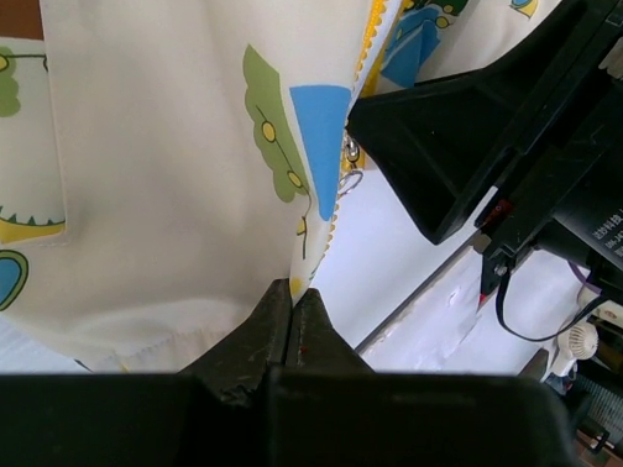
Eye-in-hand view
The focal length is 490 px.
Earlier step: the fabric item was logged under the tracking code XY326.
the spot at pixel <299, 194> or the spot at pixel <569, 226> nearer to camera spot at pixel <299, 194>
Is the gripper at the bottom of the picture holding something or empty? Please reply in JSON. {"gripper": "holding something"}
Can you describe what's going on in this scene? A black gripper is pinching the edge of a cream-coloured fabric item printed with green, blue and yellow shapes. A second black robotic gripper reaches in from the right, close to a yellow zipper. A white surface lies underneath, with some other equipment at the lower right.
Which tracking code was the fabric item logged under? The fabric item was logged under the tracking code XY326.
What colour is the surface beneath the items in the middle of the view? White
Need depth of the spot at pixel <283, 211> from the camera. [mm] 156
